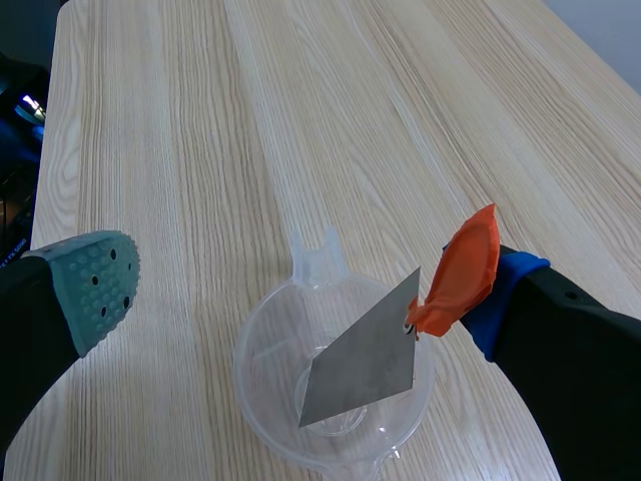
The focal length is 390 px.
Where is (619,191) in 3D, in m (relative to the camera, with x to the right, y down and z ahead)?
(0.256, -0.041, 0.338)

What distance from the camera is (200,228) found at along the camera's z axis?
1.054 feet

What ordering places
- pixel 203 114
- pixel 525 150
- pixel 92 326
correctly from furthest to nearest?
pixel 203 114
pixel 525 150
pixel 92 326

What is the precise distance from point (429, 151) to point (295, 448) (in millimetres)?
268

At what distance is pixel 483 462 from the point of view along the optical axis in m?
0.235

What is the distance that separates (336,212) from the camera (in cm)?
32.9

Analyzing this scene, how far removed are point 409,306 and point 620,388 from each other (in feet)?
0.233

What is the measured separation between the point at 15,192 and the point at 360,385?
1.089 metres

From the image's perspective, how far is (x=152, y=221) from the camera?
325mm

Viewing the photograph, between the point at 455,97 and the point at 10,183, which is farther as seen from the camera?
the point at 10,183

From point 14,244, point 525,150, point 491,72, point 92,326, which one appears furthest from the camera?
point 14,244

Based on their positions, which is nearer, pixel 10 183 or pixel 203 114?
pixel 203 114

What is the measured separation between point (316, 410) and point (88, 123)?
1.164 ft

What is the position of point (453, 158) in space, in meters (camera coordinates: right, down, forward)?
(0.116, -0.073, 0.358)

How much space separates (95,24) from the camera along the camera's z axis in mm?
465

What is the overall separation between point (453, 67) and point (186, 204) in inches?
12.40

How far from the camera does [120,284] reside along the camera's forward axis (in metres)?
0.103

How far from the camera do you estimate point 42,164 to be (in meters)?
0.355

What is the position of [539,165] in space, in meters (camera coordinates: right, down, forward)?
(0.193, -0.066, 0.354)

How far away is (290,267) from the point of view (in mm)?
304

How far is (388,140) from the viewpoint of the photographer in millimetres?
370

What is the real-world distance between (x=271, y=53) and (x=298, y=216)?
22.3cm

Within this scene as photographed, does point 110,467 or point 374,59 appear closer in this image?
point 110,467
